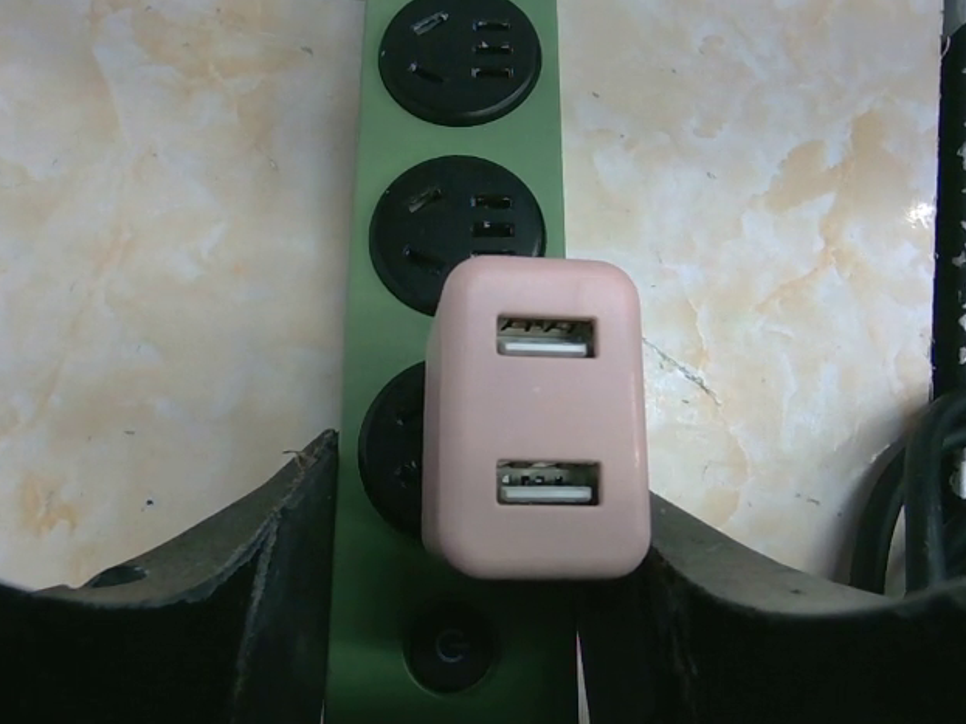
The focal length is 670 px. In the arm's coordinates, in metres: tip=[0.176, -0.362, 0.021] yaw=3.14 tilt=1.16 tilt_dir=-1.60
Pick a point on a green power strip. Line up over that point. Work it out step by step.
Green power strip: pixel (393, 582)
Spot straight below the gripper: (455, 451)
Offset right in the picture ≈ -0.013 m
Offset up in the picture ≈ -0.027 m
Picture right, in the arm's axes = (cos(yaw), sin(yaw)) = (cos(3.14), sin(3.14)) = (-1.000, 0.002)
Picture up, in the arm's axes = (-sin(yaw), cos(yaw)) = (-0.002, -1.000)
Move = offset right × picture right + offset up × picture up = -0.013 × (-1.000, 0.002) + (-0.027) × (-0.002, -1.000) = (0.013, 0.027) m
Target = tip + move = (0.176, -0.362) + (0.013, 0.027) = (0.189, -0.335) m
Length of the move = √(0.013² + 0.027²) = 0.030 m
Lined up before moving (within 0.02 m)? 0.030 ≥ 0.02, so no
